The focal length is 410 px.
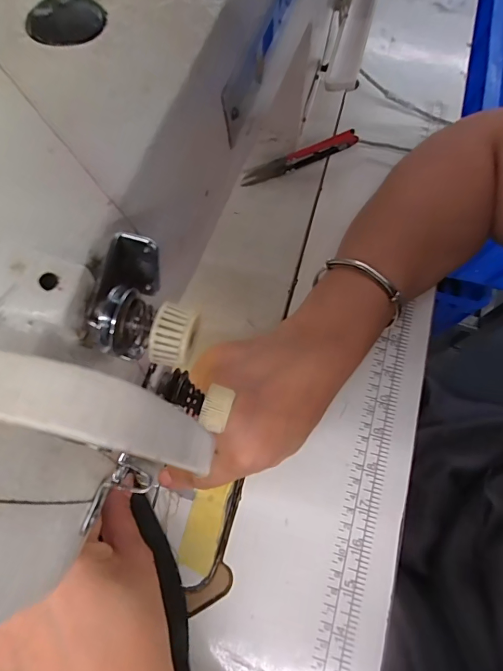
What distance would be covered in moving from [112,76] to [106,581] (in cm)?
20.8

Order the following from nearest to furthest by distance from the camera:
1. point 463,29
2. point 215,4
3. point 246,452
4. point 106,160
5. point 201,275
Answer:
point 106,160 < point 215,4 < point 246,452 < point 201,275 < point 463,29

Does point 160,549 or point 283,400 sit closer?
point 283,400

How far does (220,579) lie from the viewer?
10.46 inches

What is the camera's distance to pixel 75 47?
109 mm

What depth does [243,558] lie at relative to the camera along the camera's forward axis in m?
0.27

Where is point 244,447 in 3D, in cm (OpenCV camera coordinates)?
(-0.4, 6.0, 22.1)

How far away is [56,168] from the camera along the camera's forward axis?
0.10 metres

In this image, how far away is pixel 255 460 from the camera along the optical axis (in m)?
0.22

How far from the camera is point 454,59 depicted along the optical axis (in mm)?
573

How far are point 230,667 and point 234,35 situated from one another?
0.33 meters

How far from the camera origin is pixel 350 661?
0.25m

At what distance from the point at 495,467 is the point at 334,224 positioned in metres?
0.29

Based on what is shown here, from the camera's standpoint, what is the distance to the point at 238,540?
274mm

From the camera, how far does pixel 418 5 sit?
0.46 m

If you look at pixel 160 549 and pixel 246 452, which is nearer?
pixel 246 452

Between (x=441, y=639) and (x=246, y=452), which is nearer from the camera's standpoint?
(x=246, y=452)

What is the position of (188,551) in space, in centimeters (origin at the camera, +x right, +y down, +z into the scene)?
(-4.2, 14.4, 26.8)

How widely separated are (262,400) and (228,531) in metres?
0.11

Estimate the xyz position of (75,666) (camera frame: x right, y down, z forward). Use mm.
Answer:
(-78, 146, 175)

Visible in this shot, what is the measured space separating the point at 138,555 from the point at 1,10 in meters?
0.24

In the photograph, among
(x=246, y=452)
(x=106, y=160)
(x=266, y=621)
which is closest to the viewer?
(x=106, y=160)

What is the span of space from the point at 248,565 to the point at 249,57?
281 mm
